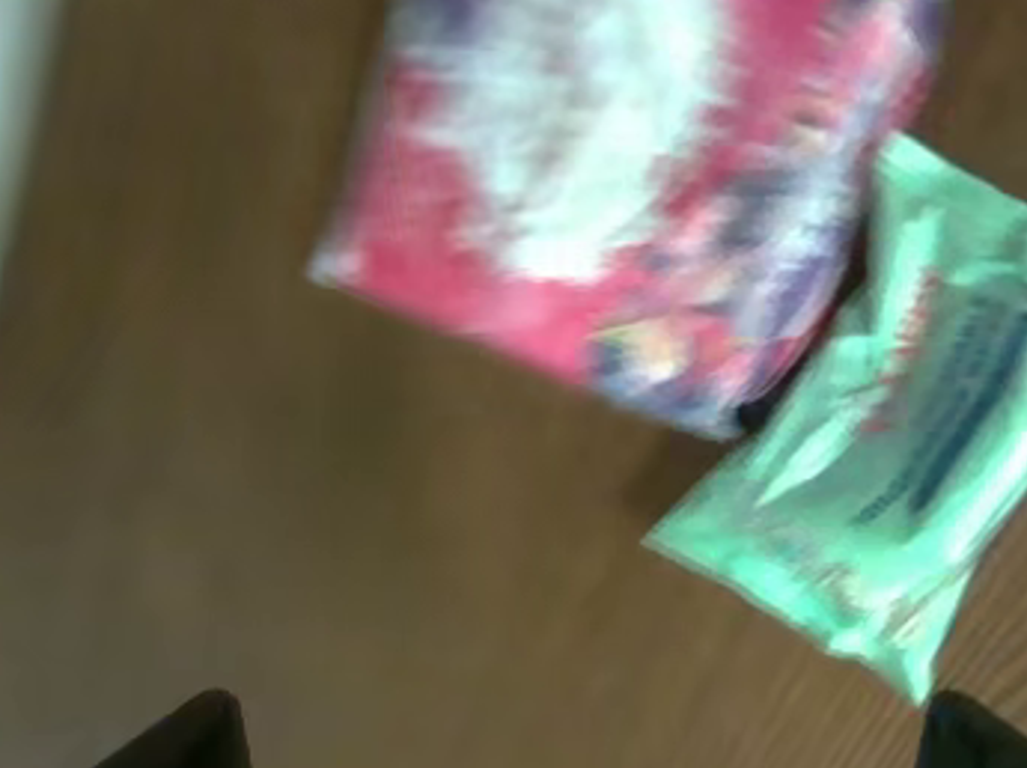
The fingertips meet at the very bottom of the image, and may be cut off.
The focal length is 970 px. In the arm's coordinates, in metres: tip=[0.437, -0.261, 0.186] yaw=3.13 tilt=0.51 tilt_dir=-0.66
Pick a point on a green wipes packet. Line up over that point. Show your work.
Green wipes packet: pixel (1013, 322)
Spot straight below the gripper: (829, 465)
Error right in the image: about 0.039 m
Error up in the image: about 0.035 m
Image right, in the arm's axes = (cos(yaw), sin(yaw)) = (cos(3.13), sin(3.13)) = (-1.000, 0.012)
Image up, in the arm's axes = (-sin(yaw), cos(yaw)) = (-0.012, -1.000)
Move = error right * image right + error up * image up = 0.039 * (-1.000, 0.012) + 0.035 * (-0.012, -1.000) = (-0.039, -0.035) m
New position = tip + move = (0.437, -0.261) + (-0.039, -0.035) = (0.398, -0.296) m
Distance to move = sqrt((-0.039)^2 + (-0.035)^2) = 0.052 m
Lined up already (within 0.02 m)? 0.052 >= 0.02, so no
